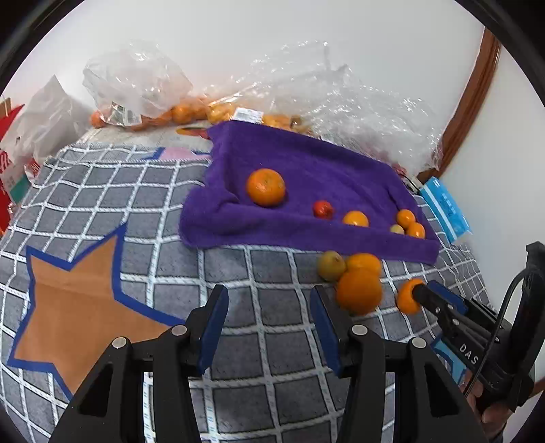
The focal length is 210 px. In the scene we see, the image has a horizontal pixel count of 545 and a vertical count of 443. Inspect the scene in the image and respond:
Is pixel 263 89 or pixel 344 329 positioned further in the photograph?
pixel 263 89

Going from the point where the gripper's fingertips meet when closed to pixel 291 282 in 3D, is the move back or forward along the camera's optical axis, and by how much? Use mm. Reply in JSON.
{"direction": "forward", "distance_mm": 50}

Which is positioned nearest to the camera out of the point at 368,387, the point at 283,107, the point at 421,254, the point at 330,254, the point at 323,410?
the point at 368,387

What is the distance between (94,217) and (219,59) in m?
0.382

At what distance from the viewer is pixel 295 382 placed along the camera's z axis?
121mm

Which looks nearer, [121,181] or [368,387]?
[368,387]

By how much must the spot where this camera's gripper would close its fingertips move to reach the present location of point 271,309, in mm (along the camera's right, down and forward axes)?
(2, 22, 27)

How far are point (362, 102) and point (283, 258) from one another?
343mm

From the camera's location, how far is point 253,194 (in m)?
0.211

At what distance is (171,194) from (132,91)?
0.519 feet

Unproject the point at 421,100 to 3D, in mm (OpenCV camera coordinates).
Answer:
(257, -230, 224)

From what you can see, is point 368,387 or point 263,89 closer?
point 368,387

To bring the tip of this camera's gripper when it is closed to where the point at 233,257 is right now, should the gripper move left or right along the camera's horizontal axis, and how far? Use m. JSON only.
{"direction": "left", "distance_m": 0.030}

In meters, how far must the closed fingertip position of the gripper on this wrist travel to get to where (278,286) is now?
0.044

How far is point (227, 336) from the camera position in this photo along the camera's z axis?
0.133 metres

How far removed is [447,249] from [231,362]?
0.417 metres

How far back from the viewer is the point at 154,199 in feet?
0.634

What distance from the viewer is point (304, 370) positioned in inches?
5.07

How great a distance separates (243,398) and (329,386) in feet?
0.210

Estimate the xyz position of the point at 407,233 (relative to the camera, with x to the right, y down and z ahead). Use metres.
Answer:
(0.204, -0.005, 0.260)

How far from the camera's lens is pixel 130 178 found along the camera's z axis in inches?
8.00

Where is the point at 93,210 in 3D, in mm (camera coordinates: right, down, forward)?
(-186, -28, 162)

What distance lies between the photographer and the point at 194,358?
0.206ft

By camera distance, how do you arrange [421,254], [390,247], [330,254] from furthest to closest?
[421,254]
[390,247]
[330,254]

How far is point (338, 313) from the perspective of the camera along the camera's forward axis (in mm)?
86

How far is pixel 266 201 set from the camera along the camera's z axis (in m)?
0.213

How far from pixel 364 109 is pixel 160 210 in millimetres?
386
